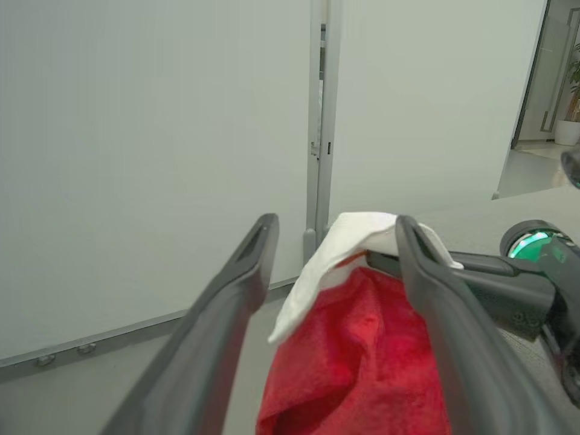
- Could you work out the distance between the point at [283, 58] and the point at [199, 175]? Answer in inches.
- 13.3 inches
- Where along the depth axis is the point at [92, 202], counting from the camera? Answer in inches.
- 25.2 inches
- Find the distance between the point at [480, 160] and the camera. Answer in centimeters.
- 115.3 centimeters
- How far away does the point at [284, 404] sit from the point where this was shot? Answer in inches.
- 5.1 inches
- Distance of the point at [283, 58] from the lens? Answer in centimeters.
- 69.1 centimeters
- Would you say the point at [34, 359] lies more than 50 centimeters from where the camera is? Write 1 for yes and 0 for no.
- 1
